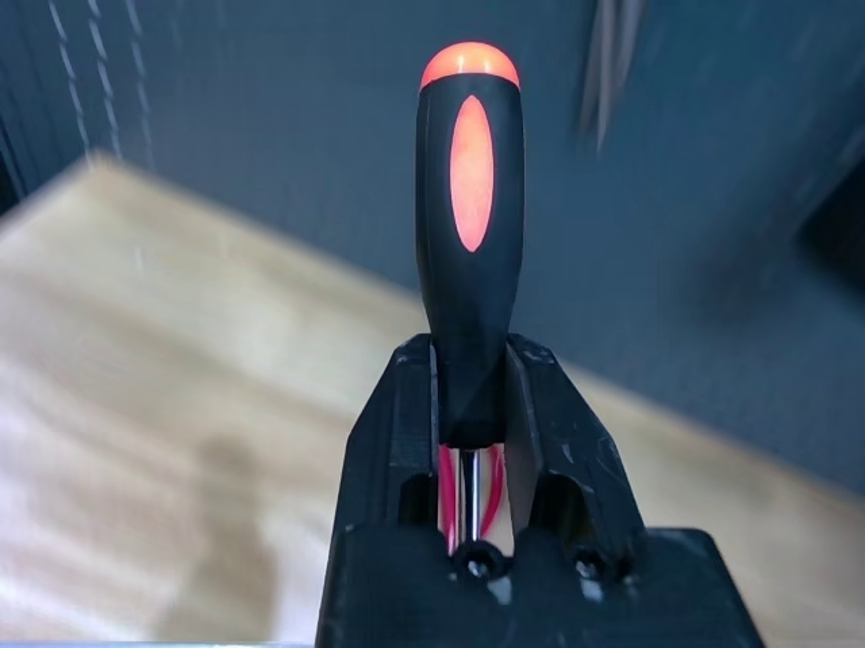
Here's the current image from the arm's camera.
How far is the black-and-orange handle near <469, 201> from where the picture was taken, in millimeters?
About 110mm from the camera.
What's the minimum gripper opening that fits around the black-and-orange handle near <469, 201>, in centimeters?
Somewhere near 2.2cm.
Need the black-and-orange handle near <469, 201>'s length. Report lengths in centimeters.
8.5cm or so.
